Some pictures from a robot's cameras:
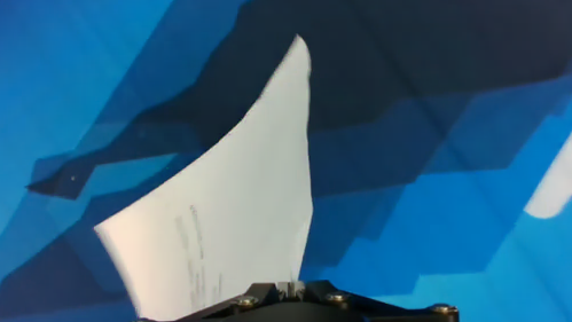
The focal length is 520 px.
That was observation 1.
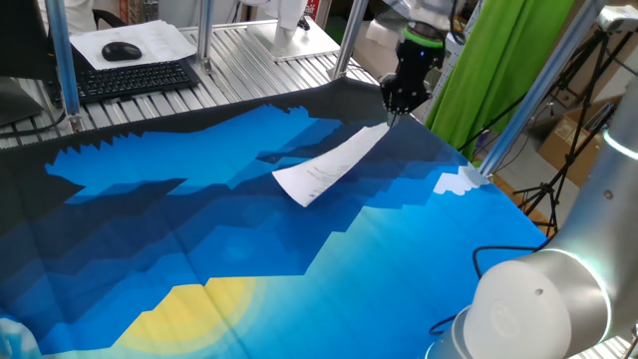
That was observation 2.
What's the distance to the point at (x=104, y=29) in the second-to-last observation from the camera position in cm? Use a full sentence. The camera depth at the point at (x=104, y=29) in the second-to-last observation is 54.4 cm.
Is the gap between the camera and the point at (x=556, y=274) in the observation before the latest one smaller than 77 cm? Yes.
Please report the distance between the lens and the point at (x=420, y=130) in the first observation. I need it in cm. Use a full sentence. The camera sees the point at (x=420, y=130) in the first observation at a depth of 52.2 cm.
